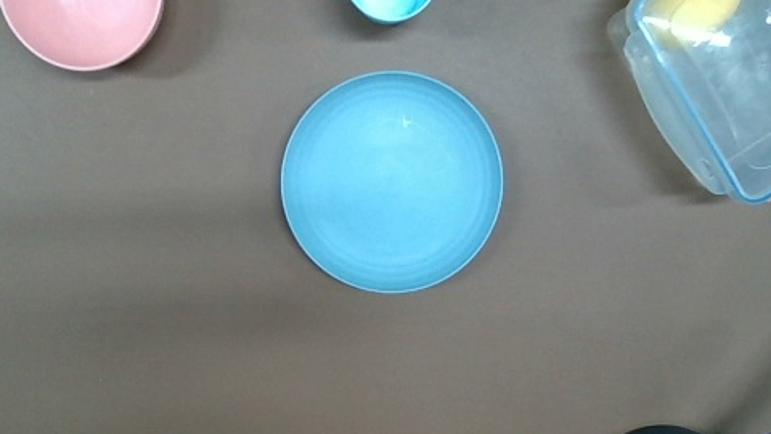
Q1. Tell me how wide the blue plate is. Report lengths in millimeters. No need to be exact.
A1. ~204 mm

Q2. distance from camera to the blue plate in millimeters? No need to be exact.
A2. ~580 mm

